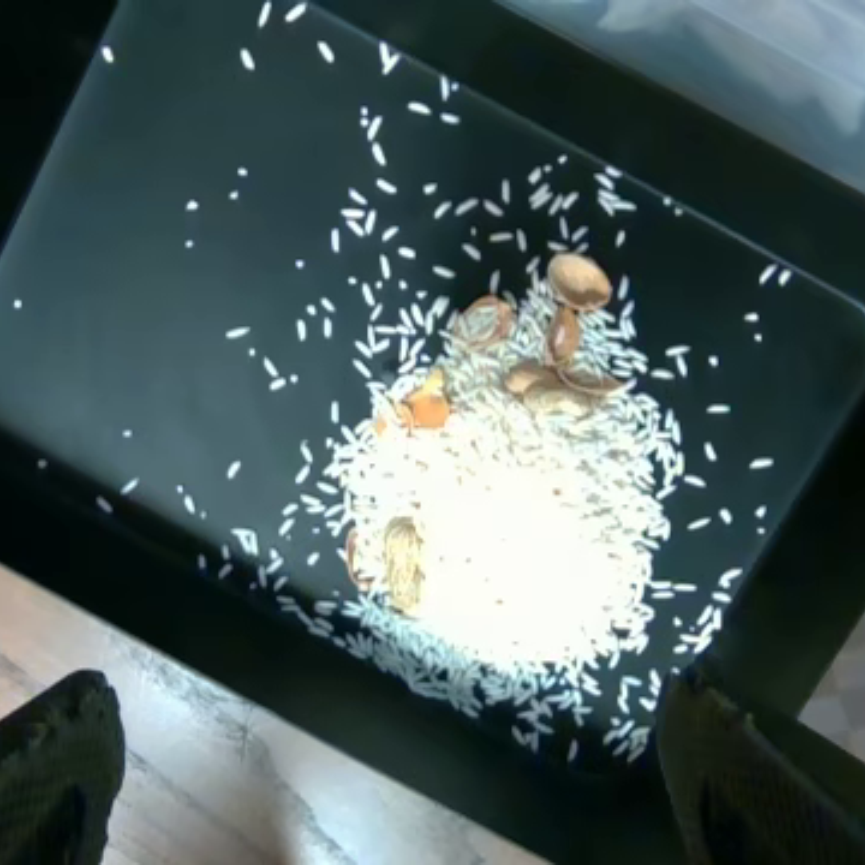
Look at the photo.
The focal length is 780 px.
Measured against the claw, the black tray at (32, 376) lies left.
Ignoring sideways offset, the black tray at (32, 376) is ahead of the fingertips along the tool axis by 0.156 metres.
